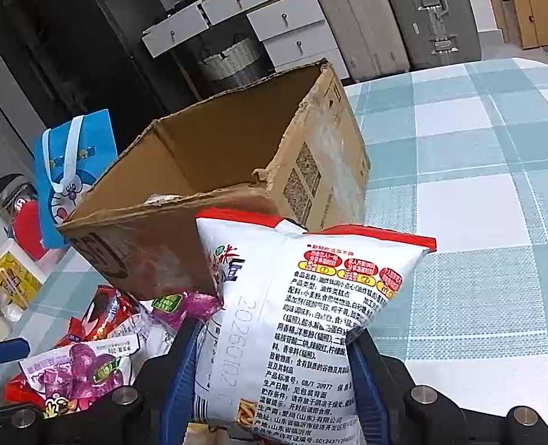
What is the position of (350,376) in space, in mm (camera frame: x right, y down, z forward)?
(23, 45, 97)

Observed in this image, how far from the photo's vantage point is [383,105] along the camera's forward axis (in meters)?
0.40

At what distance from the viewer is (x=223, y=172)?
0.36 metres

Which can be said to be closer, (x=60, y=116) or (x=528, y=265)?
(x=528, y=265)

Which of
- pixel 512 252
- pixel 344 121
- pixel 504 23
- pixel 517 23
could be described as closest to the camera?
pixel 512 252

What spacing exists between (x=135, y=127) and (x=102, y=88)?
36.1 cm

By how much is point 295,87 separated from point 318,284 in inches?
7.84

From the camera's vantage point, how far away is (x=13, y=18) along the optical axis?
174.1cm

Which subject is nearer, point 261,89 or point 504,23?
point 261,89

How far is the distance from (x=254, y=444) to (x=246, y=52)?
1.91 metres

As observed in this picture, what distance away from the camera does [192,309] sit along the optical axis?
7.25 inches

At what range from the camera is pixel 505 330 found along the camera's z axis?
14.7 cm

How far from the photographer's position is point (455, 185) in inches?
9.56

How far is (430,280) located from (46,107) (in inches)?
116.94

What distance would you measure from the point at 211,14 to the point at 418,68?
1.04 meters

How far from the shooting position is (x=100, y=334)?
0.814 feet

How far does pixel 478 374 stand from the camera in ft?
0.45

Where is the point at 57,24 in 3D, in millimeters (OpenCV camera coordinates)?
(-1386, -1299, 1714)

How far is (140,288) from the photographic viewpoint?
0.26m

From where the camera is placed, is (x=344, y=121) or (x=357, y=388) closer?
(x=357, y=388)

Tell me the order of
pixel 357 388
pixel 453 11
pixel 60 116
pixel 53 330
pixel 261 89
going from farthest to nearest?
pixel 60 116, pixel 453 11, pixel 53 330, pixel 261 89, pixel 357 388

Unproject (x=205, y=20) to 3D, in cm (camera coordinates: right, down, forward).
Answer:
(-34.1, -102.7, 156.8)

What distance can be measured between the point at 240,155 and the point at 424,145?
0.565 ft
